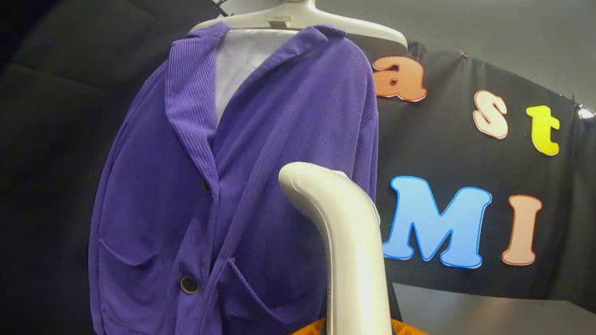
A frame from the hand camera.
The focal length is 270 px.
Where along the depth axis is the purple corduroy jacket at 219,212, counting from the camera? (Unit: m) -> I'd estimate 0.258 meters.
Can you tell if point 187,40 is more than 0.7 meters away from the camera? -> no
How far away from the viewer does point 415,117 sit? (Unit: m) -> The depth is 0.854 meters.
